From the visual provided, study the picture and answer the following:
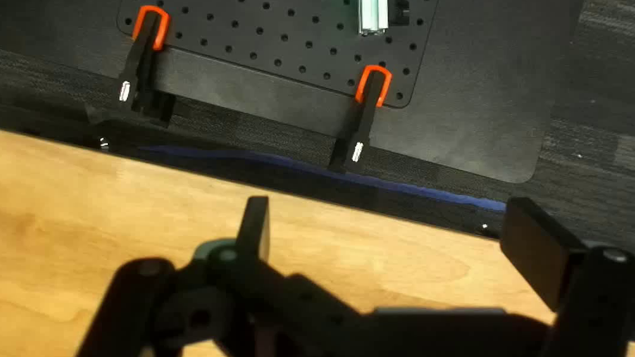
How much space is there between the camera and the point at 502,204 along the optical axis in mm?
1170

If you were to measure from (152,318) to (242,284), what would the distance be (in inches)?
0.81

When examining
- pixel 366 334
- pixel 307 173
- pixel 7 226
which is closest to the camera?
pixel 366 334

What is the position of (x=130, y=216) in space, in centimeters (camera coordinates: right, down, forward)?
(-18.3, 3.7, 42.6)

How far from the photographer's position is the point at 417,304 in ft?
1.454

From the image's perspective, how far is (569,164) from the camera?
1.188 meters

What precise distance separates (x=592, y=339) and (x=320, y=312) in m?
0.049

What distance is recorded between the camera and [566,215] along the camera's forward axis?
1.195 meters

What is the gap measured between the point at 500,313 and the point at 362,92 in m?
0.349

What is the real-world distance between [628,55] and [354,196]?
82.1cm

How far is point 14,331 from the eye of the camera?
428 mm

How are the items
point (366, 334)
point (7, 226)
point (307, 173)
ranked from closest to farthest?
point (366, 334), point (7, 226), point (307, 173)

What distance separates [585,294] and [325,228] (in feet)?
1.127

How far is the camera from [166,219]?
0.427 metres

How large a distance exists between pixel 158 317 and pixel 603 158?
136.1 cm

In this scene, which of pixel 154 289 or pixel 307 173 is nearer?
pixel 154 289

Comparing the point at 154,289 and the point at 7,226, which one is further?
the point at 7,226

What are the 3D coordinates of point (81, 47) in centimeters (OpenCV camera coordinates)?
(-23.6, -13.1, 42.7)

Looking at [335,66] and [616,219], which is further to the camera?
[616,219]

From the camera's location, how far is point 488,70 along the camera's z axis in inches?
17.26

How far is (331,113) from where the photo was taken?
0.436 m

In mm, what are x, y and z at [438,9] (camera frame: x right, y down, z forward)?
(120, -169, 434)

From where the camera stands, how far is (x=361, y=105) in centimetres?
42.3
